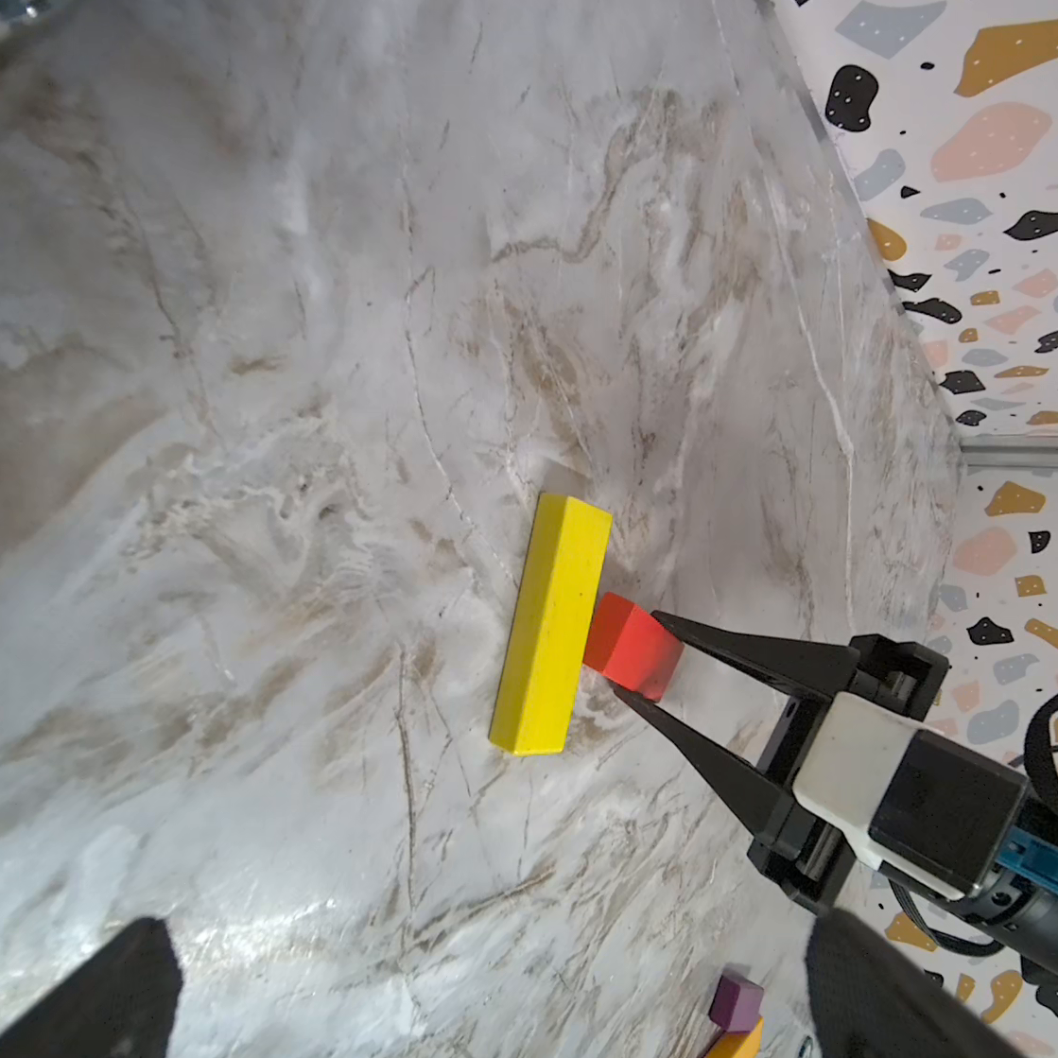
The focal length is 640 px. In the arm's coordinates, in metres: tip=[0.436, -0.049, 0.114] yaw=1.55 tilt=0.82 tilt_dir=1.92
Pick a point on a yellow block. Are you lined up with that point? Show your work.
Yellow block: at (569, 541)
Spot straight below the gripper: (217, 734)
Offset right in the picture ~ 0.123 m
Offset up in the picture ~ 0.037 m
Picture right, in the arm's axes = (cos(yaw), sin(yaw)) = (cos(1.55), sin(1.55)) = (0.021, 1.000)
Picture up, in the arm's axes = (-sin(yaw), cos(yaw)) = (-1.000, 0.021)
Move = offset right * picture right + offset up * picture up = 0.123 * (0.021, 1.000) + 0.037 * (-1.000, 0.021) = (-0.034, 0.124) m
Goal = tip + move = (0.436, -0.049) + (-0.034, 0.124) = (0.402, 0.075) m
Distance to move = sqrt((-0.034)**2 + 0.124**2) = 0.129 m
Lined up (within 0.02 m)? 0.129 >= 0.02, so no
